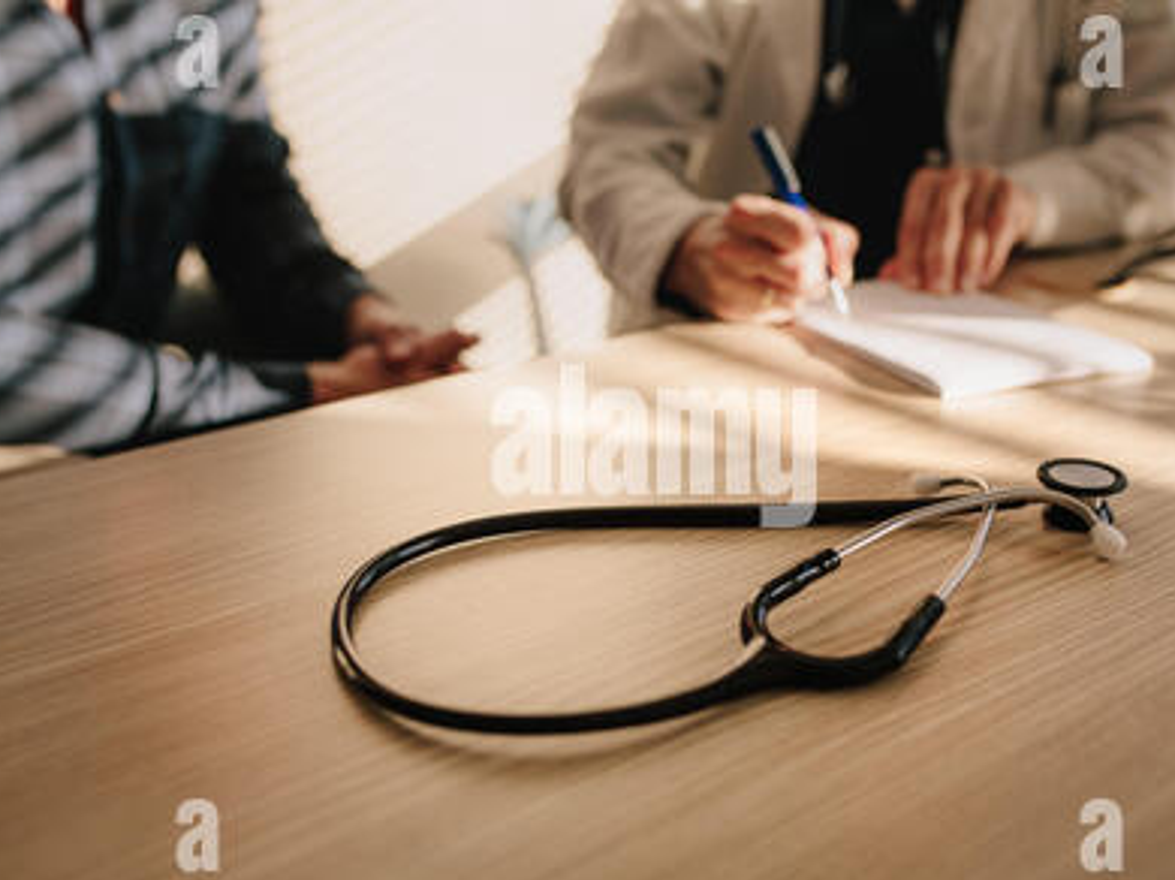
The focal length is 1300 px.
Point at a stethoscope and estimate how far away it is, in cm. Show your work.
Pixel: (760, 646)
Edge pixels: (338, 664), (1110, 519)
Size in the image = sqrt((1110 - 338)^2 + (664 - 519)^2) = 785 px
Real size ≈ 34.0 cm
Distance from the camera = focal length * real size / size in the image = 1300 * 34.0 / 785 = 56.3 cm
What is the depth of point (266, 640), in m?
0.563
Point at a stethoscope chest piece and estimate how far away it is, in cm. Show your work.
Pixel: (1083, 489)
Edge pixels: (1040, 483), (1128, 483)
Size in the image = 1128 - 1040 = 88 px
Real size ≈ 4.3 cm
Distance from the camera = focal length * real size / size in the image = 1300 * 4.3 / 88 = 63.5 cm
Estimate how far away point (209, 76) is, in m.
1.219
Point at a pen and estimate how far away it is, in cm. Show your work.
Pixel: (793, 194)
Edge pixels: (760, 128), (848, 314)
Size in the image = sqrt((848 - 760)^2 + (314 - 128)^2) = 206 px
Real size ≈ 14.8 cm
Distance from the camera = focal length * real size / size in the image = 1300 * 14.8 / 206 = 93.4 cm
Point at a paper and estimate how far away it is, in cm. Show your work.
Pixel: (968, 342)
Edge pixels: (802, 317), (1152, 366)
Size in the image = sqrt((1152 - 802)^2 + (366 - 317)^2) = 353 px
Real size ≈ 22.7 cm
Distance from the camera = focal length * real size / size in the image = 1300 * 22.7 / 353 = 83.6 cm
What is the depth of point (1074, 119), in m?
1.223
